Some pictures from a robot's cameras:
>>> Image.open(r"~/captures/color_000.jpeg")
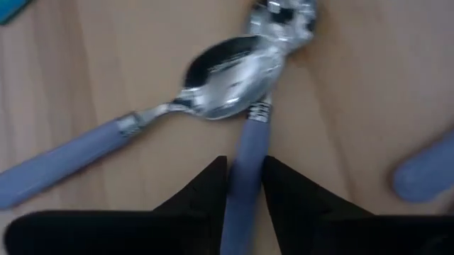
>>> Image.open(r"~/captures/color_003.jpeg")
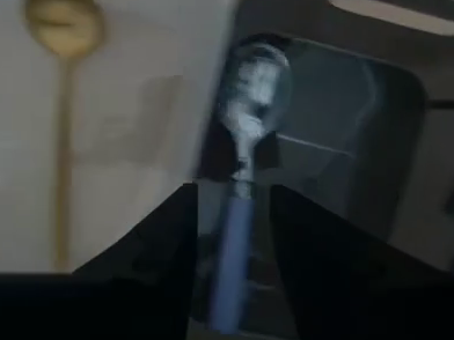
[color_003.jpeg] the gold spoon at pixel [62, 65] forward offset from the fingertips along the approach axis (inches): 4.6
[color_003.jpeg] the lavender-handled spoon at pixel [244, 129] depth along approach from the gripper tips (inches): 3.8
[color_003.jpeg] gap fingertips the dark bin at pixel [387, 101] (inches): 6.5
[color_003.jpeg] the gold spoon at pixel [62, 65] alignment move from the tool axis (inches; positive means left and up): (+3.6, +0.9)
